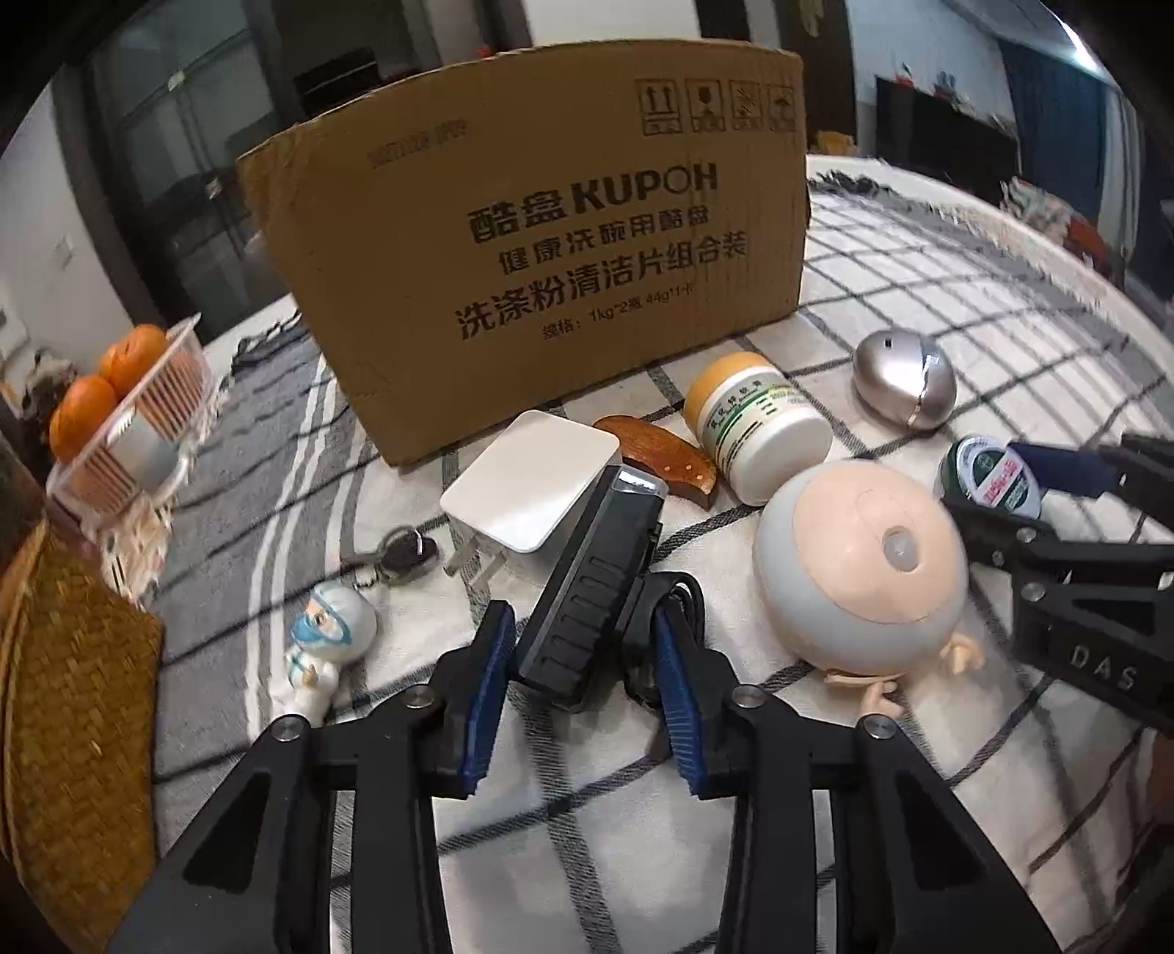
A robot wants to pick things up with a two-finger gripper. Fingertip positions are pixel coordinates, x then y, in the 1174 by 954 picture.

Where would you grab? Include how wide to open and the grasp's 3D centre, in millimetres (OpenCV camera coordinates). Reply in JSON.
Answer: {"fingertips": [[830, 360], [969, 427]], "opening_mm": 75, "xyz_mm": [144, -48, 162]}

